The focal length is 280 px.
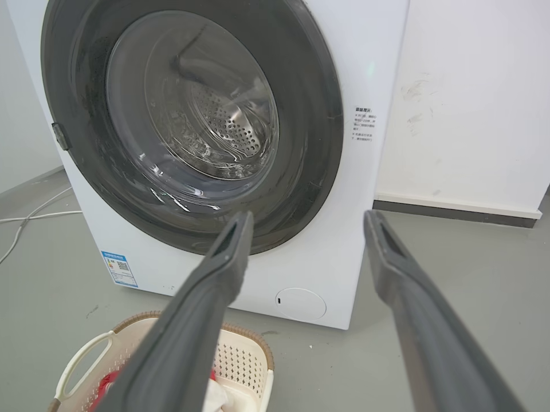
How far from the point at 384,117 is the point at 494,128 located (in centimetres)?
75.2

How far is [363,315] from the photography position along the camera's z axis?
2.337ft

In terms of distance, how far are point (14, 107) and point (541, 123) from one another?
6.199ft

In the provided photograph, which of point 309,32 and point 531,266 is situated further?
point 531,266

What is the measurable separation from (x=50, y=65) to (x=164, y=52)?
0.177m

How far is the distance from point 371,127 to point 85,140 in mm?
488

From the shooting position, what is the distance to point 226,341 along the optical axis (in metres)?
0.542

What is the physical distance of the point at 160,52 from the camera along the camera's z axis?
1.511ft

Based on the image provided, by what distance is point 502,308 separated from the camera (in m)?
0.701

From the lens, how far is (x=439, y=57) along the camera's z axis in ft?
2.628

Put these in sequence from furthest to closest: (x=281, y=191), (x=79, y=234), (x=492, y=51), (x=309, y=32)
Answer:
(x=79, y=234) > (x=492, y=51) > (x=281, y=191) > (x=309, y=32)

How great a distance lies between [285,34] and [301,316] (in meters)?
0.568

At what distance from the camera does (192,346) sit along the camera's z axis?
6.8 centimetres

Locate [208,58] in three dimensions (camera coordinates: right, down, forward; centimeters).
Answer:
(-10.3, -23.1, 44.5)

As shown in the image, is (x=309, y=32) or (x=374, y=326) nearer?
(x=309, y=32)

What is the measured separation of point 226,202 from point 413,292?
1.613 ft

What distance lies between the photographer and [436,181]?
99.5 centimetres

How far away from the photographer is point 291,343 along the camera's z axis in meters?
0.659

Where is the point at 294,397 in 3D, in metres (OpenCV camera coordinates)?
(0.037, 0.383, 0.560)

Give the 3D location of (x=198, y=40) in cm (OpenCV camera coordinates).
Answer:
(-11.4, -24.8, 42.8)

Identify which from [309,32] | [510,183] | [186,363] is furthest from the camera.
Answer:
[510,183]

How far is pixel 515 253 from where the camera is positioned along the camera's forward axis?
87.2 cm
